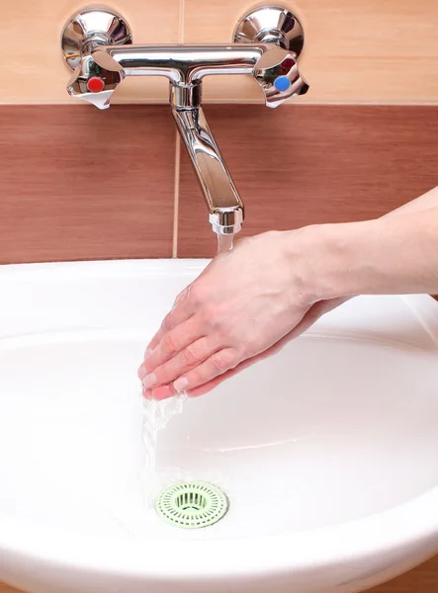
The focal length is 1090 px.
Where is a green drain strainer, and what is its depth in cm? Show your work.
Position in the image: (192, 505)
Endpoints: (155, 505), (227, 504)
Apparent size = sqrt((227 - 155)^2 + (505 - 504)^2) = 72 px
Physical size: about 6.8 cm
Depth = focal length * physical size / apparent size = 1090 * 6.8 / 72 = 102.9 cm
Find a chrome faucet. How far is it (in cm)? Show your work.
Position in the image: (185, 77)
Endpoints: (62, 43), (304, 93)
Apparent size = sqrt((304 - 62)^2 + (93 - 43)^2) = 247 px
Physical size: about 22.0 cm
Depth = focal length * physical size / apparent size = 1090 * 22.0 / 247 = 97.1 cm
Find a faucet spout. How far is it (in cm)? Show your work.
Position in the image: (211, 171)
Endpoints: (186, 109), (234, 232)
Apparent size = sqrt((234 - 186)^2 + (232 - 109)^2) = 132 px
Physical size: about 11.8 cm
Depth = focal length * physical size / apparent size = 1090 * 11.8 / 132 = 97.4 cm
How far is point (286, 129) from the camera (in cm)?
109.7
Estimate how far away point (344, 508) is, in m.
0.979
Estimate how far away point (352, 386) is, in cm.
106.4
